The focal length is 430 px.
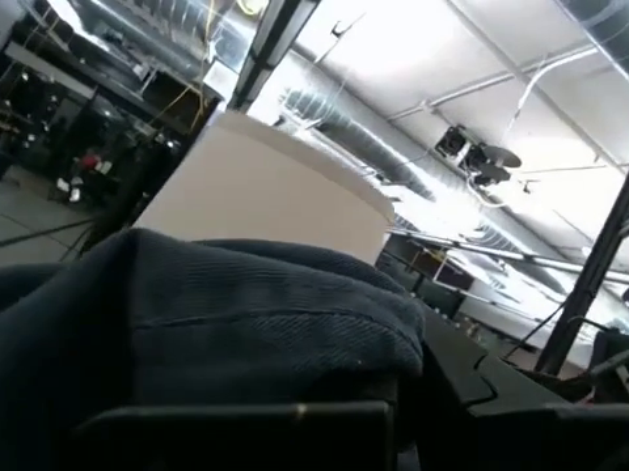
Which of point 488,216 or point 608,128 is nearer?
point 608,128

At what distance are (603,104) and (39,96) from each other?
17.484 feet

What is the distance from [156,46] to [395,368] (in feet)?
17.45

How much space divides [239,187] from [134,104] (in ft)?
16.80

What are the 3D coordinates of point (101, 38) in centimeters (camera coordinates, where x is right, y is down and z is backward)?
(-229.6, -214.0, -483.4)

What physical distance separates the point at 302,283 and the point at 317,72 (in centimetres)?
471.1

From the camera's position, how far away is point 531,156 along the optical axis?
3659 millimetres

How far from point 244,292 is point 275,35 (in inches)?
107.74

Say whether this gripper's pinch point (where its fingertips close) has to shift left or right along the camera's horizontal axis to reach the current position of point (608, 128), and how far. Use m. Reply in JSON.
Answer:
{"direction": "right", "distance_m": 2.079}

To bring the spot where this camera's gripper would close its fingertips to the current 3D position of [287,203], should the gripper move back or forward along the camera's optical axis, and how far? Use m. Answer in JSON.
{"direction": "forward", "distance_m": 0.272}

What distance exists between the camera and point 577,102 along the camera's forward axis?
9.192 feet

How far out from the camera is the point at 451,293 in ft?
16.43

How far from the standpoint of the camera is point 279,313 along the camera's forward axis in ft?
0.26

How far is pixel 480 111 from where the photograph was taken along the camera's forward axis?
3.55m

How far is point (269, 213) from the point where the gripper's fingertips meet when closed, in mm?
278

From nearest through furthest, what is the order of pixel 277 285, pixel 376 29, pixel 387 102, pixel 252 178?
1. pixel 277 285
2. pixel 252 178
3. pixel 376 29
4. pixel 387 102

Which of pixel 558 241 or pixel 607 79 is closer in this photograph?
pixel 607 79

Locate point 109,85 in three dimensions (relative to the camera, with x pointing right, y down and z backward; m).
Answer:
(-2.231, -1.642, -4.870)

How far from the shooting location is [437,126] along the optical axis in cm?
418.5

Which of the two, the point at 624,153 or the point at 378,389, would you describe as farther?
the point at 624,153

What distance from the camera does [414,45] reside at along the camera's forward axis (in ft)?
10.82

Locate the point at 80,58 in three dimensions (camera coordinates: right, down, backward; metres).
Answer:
(-2.508, -1.915, -4.825)

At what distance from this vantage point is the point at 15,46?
4.73 metres

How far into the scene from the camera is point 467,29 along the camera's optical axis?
9.183 ft

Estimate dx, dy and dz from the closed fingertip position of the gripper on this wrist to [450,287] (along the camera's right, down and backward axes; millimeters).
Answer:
(1628, 609, -4906)

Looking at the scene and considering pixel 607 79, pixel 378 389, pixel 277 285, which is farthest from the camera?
pixel 607 79

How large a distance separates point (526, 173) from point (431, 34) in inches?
68.44
